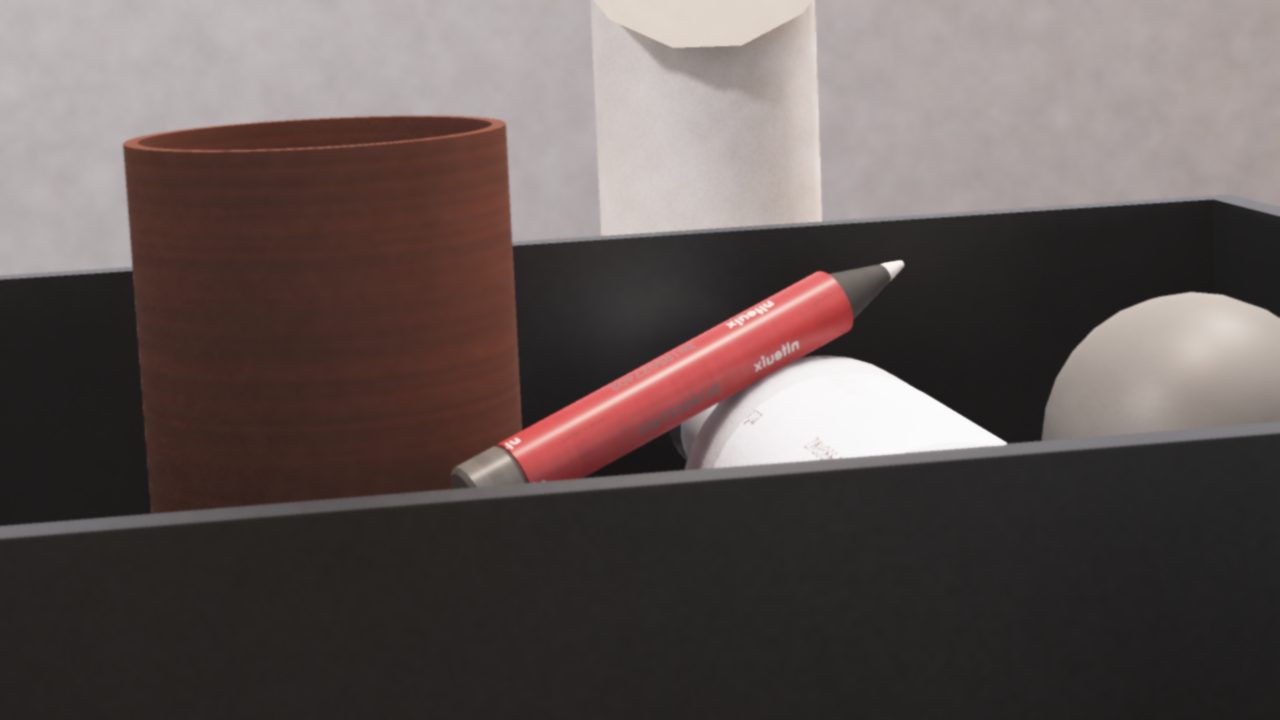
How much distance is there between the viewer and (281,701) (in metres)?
0.385

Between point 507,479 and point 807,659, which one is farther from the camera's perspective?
point 507,479

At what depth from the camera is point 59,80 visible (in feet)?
11.821

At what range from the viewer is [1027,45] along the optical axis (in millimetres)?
3892

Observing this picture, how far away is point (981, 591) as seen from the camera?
403mm

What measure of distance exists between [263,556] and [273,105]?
3342 millimetres

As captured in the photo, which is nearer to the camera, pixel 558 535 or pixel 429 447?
pixel 558 535

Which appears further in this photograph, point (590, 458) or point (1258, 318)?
point (1258, 318)

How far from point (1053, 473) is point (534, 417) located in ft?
0.976

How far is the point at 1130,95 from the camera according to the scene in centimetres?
393.9

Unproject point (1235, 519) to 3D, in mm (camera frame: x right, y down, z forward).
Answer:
(92, 25, 408)

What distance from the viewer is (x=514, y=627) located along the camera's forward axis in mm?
390

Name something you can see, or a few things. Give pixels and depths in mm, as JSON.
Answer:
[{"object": "marker", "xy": [680, 382], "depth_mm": 543}]

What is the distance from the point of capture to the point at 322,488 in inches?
21.27

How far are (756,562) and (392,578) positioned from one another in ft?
0.179

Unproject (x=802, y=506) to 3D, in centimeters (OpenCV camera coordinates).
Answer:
(2.4, 2.2, 39.5)

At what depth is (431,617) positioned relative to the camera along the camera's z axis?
0.388 metres

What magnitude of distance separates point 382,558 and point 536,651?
27mm
